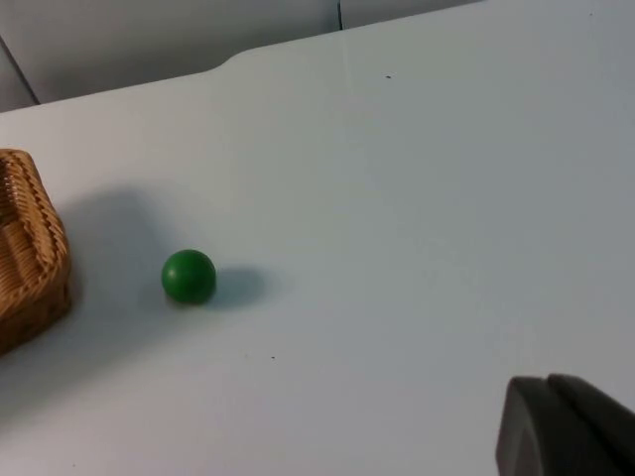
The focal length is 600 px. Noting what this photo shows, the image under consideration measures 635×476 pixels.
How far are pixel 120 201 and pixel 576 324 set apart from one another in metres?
0.419

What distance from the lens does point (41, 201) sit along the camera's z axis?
525mm

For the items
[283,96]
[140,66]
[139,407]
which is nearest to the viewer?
[139,407]

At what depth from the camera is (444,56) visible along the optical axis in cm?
67.7

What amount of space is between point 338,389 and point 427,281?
11.5cm

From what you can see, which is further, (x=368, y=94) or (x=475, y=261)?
(x=368, y=94)

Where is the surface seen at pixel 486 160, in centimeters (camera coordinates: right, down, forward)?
(15.7, -8.8, 56.0)

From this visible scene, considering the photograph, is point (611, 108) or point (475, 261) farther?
point (611, 108)

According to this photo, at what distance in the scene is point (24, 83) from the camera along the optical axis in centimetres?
75.9

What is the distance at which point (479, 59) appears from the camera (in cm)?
66.4

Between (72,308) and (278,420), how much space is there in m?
0.211

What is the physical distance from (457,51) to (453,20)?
6.5 centimetres

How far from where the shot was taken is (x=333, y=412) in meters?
0.418

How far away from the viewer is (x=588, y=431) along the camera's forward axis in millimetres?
97

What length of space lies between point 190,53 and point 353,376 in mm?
510

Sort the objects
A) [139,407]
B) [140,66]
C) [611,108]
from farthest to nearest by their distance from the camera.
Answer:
1. [140,66]
2. [611,108]
3. [139,407]

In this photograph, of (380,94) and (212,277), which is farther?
(380,94)

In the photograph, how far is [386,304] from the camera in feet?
1.542

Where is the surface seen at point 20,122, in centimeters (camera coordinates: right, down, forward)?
(-34.0, -15.3, 70.1)

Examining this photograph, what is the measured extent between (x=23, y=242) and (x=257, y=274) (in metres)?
0.212

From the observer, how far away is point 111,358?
47.2cm

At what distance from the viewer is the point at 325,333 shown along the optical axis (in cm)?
46.1

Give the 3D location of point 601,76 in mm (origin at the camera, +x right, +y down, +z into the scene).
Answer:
(288, -181, 616)
